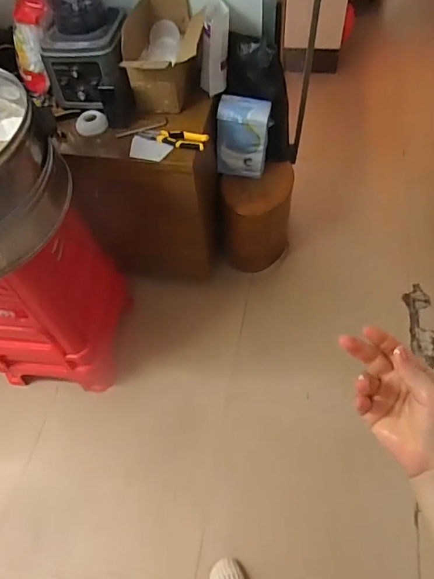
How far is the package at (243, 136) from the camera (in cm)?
144.1
